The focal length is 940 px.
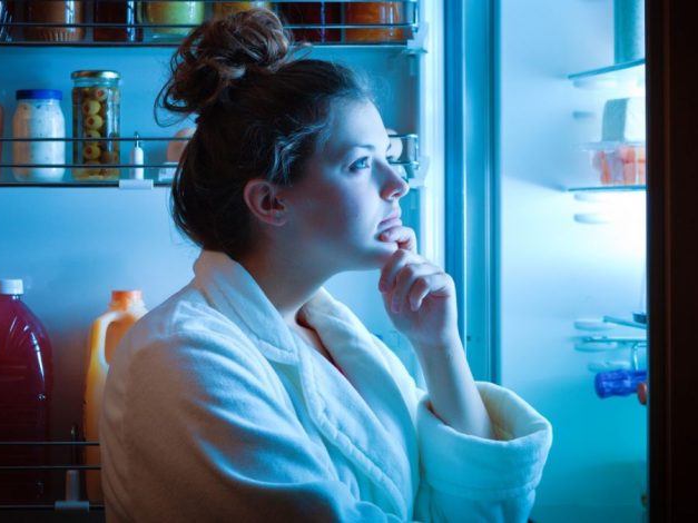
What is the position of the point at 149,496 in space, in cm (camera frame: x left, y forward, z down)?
(22, 105, 27)

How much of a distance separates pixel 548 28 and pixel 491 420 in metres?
0.76

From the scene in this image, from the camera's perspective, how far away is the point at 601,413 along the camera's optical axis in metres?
1.81

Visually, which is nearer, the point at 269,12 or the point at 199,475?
the point at 199,475

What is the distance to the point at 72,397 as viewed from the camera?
1880 millimetres

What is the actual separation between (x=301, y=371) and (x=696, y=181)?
59 centimetres

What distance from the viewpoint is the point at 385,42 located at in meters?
1.71

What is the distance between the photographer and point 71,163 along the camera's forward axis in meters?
1.82

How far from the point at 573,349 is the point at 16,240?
112cm

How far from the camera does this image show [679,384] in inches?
32.7

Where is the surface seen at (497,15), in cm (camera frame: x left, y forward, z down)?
(-27, 173, -45)

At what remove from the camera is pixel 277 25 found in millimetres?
1341

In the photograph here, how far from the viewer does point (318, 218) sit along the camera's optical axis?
1234 millimetres

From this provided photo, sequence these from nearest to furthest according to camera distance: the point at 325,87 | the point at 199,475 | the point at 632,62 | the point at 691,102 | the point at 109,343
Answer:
1. the point at 691,102
2. the point at 199,475
3. the point at 325,87
4. the point at 632,62
5. the point at 109,343

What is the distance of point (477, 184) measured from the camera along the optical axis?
5.82 ft

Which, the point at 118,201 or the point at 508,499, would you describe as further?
the point at 118,201

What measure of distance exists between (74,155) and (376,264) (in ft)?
2.42

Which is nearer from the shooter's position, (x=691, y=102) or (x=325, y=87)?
(x=691, y=102)

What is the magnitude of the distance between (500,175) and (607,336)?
0.37 metres

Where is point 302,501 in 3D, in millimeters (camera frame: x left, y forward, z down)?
(51, 1031, 264)

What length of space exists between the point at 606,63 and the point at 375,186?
0.73 meters

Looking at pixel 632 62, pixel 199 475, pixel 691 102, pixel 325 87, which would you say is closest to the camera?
pixel 691 102

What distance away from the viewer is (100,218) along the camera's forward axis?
1.89 metres
